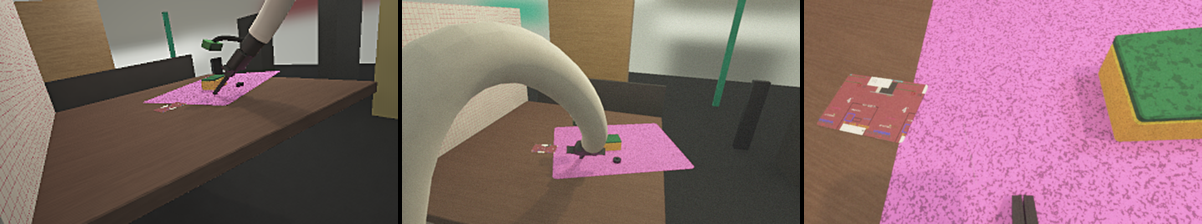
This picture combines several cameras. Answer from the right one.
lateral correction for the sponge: right
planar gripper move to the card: left 122 millimeters and up 38 millimeters
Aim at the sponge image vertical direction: up
